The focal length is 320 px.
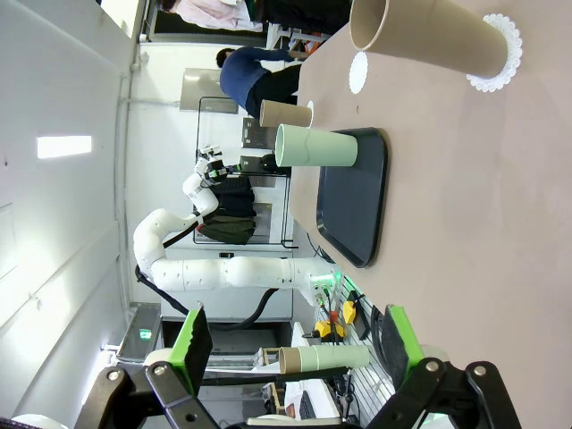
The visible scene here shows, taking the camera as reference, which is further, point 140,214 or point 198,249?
point 198,249

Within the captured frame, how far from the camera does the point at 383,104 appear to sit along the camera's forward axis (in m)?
0.531

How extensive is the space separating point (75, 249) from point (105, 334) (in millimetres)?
1233

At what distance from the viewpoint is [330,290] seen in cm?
109.1

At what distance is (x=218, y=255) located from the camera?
452.4 cm

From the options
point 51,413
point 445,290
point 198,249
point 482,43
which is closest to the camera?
point 482,43

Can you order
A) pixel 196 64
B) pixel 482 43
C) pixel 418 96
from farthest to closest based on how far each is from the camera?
pixel 196 64 > pixel 418 96 > pixel 482 43

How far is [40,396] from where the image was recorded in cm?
168.6

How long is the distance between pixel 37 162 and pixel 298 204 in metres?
2.031

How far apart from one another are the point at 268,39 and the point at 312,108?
112.89 inches

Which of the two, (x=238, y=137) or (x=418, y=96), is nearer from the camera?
(x=418, y=96)

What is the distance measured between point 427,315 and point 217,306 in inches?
173.13

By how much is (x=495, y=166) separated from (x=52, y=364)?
116.92 inches

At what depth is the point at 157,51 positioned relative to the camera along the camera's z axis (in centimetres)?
342.5

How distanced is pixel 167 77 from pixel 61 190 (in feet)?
6.754

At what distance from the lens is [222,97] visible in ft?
12.354

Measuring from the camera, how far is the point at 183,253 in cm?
439.6

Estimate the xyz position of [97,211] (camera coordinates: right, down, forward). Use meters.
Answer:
(-2.005, -0.113, 3.026)

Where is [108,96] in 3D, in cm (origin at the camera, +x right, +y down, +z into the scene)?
(-191.3, -134.5, 291.7)

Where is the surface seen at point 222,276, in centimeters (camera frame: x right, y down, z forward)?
(-21.5, 18.1, 105.2)

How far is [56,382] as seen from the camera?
6.487ft

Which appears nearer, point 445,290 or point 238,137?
point 445,290

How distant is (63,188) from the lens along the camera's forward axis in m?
2.252
